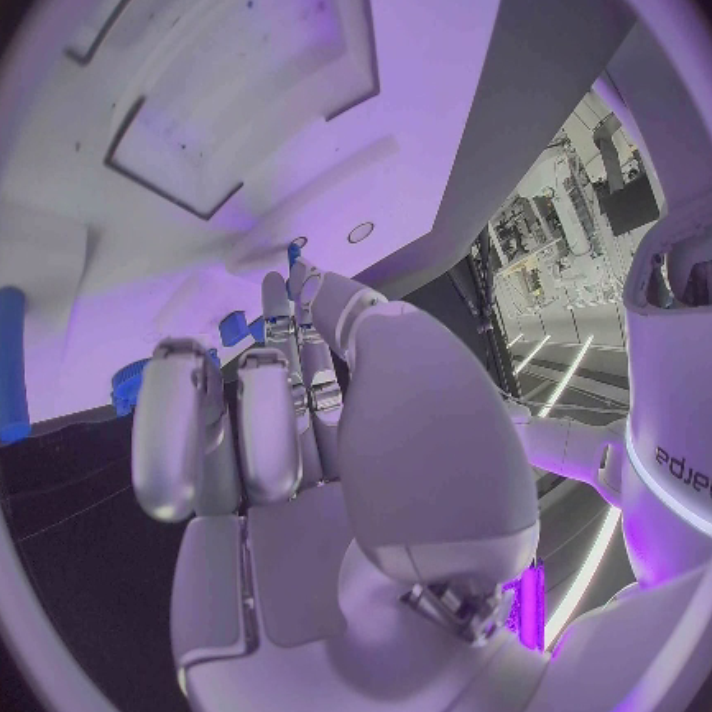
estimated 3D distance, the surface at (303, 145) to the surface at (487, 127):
0.130 m.
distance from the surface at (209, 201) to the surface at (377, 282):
0.303 m.
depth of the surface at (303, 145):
0.072 m.
